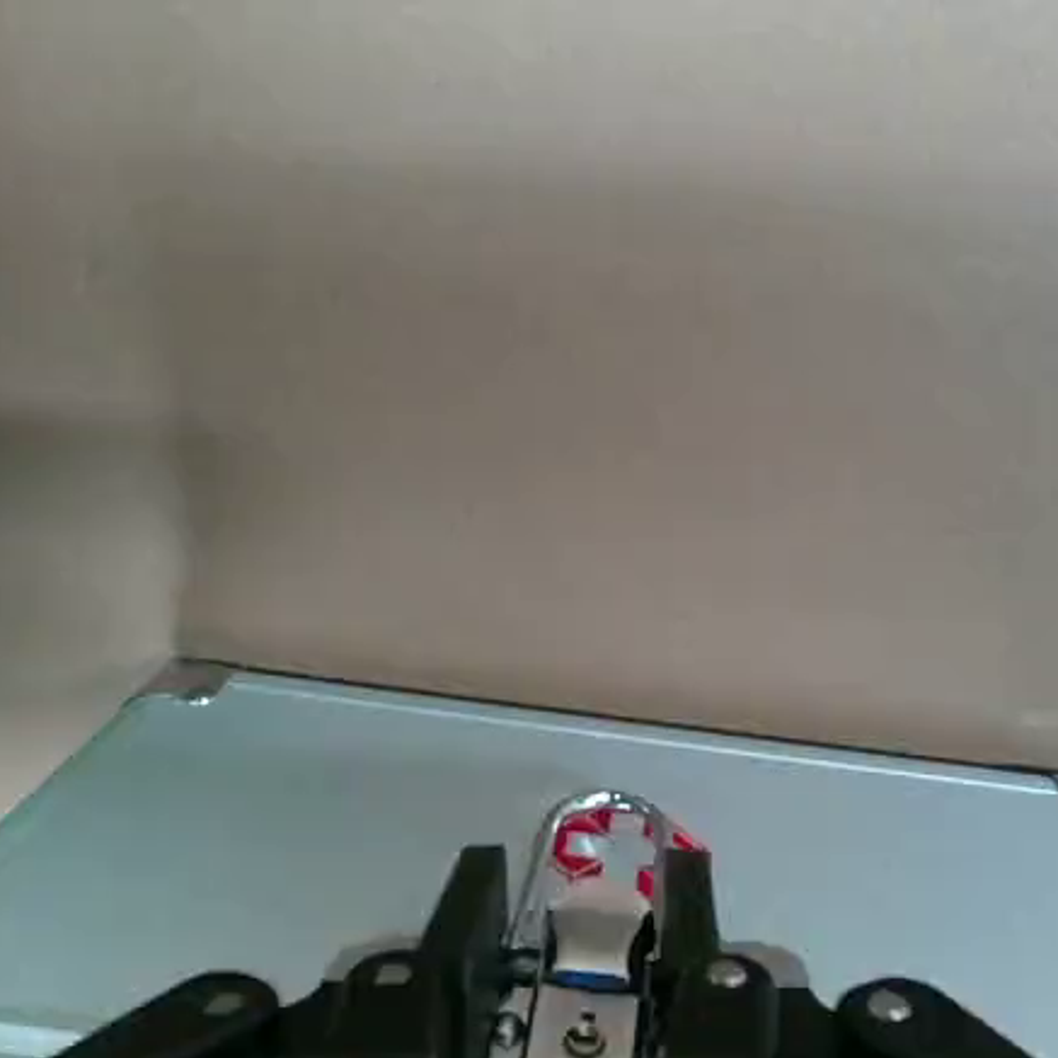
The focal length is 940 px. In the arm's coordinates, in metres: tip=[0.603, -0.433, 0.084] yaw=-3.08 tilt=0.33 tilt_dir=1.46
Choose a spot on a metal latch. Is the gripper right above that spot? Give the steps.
Metal latch: pixel (591, 1003)
Spot straight below the gripper: (589, 898)
Error right in the image ≈ 0.003 m
Error up in the image ≈ -0.002 m
Image right, in the arm's axes = (cos(yaw), sin(yaw)) = (cos(-3.08), sin(-3.08)) = (-0.998, -0.062)
Image up, in the arm's axes = (-sin(yaw), cos(yaw)) = (0.062, -0.998)
Move = error right × image right + error up × image up = 0.003 × (-0.998, -0.062) + (-0.002) × (0.062, -0.998) = (-0.003, 0.002) m
New position = tip + move = (0.603, -0.433) + (-0.003, 0.002) = (0.600, -0.431) m
Length of the move = √((-0.003)² + 0.002²) = 0.004 m
Lined up (within 0.02 m)? 0.004 < 0.02, so yes
